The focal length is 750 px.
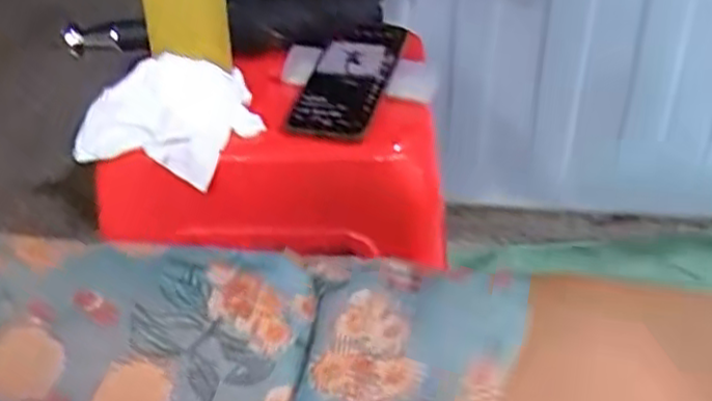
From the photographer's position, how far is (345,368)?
194mm

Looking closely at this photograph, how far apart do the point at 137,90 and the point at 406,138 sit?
23.6 cm

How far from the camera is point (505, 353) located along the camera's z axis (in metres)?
0.19

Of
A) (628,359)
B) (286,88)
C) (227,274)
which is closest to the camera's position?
(628,359)

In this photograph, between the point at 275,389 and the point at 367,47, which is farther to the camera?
the point at 367,47

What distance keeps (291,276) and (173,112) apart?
1.489 ft

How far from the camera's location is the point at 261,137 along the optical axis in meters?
0.64

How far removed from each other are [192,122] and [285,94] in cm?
10.9

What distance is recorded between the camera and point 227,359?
0.628ft

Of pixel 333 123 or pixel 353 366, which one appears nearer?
pixel 353 366

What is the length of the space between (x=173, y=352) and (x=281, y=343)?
27mm

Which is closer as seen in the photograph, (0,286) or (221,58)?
(0,286)

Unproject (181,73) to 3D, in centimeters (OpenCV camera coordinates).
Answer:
(-15.1, -11.0, 64.9)

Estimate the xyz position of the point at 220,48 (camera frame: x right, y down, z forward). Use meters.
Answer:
(-0.123, -0.138, 0.680)

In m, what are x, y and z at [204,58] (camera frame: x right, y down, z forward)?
(-0.134, -0.126, 0.668)

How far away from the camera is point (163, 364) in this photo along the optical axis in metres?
0.19

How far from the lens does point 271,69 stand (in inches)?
28.75

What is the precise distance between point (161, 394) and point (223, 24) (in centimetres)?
53.7

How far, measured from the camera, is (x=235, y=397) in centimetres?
19.0

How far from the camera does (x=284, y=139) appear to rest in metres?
0.63

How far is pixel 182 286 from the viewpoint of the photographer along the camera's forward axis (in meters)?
0.20

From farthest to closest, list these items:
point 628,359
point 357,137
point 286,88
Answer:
point 286,88, point 357,137, point 628,359
